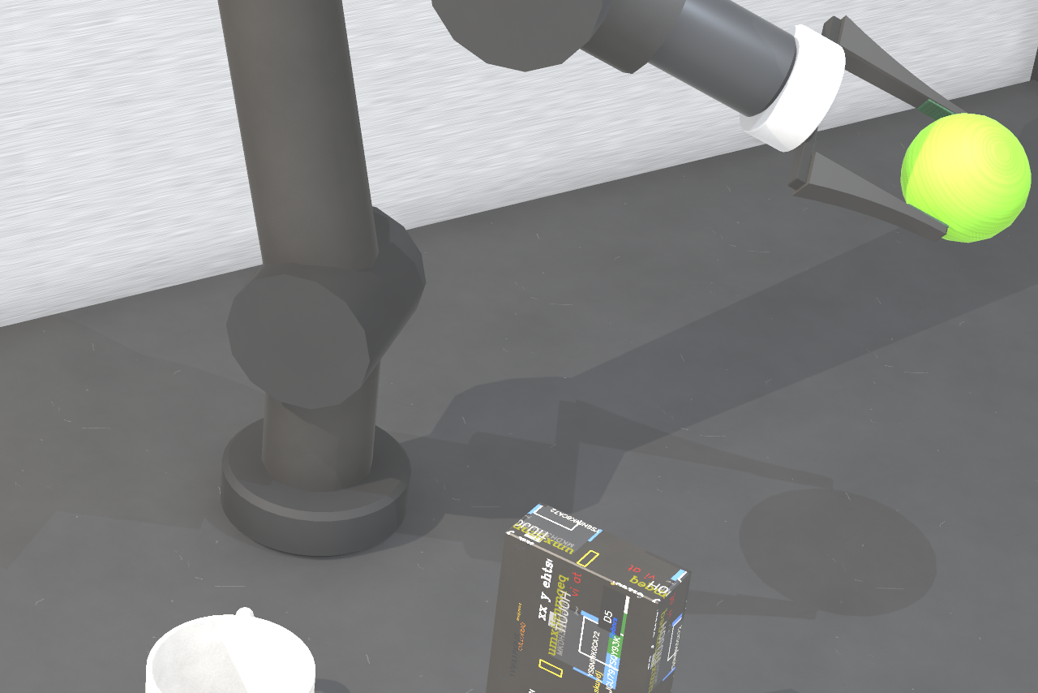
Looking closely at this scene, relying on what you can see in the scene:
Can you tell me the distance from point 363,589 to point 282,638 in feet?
0.586

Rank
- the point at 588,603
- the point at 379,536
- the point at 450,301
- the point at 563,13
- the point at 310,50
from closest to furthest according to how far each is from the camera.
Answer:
the point at 563,13 < the point at 588,603 < the point at 310,50 < the point at 379,536 < the point at 450,301

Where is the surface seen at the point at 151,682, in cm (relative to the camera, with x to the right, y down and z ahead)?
(-19.4, 17.7, 132.5)

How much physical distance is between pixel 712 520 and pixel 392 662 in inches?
10.42

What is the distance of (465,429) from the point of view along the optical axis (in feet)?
5.595

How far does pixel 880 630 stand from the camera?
1.565m

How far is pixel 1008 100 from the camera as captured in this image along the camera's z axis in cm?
222.4

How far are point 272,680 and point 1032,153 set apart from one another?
1006 millimetres

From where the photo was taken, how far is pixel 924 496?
1694mm

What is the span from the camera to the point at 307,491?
5.147 feet

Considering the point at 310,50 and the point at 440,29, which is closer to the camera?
the point at 310,50

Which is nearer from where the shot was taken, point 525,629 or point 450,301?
point 525,629

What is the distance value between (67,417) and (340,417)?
0.231 meters

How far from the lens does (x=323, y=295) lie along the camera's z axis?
1.472m

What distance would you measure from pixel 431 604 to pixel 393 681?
3.03 inches

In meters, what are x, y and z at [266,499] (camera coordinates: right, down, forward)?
(-0.157, 0.095, 1.557)

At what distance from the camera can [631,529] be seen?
1.628m

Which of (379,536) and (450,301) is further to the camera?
(450,301)

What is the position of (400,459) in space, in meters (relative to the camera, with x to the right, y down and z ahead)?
(-0.076, 0.073, 1.608)

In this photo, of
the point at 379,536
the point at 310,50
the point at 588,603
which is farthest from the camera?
the point at 379,536

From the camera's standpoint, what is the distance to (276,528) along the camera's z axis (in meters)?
1.558

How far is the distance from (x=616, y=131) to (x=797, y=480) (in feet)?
1.387

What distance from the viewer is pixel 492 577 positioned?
1.571 m
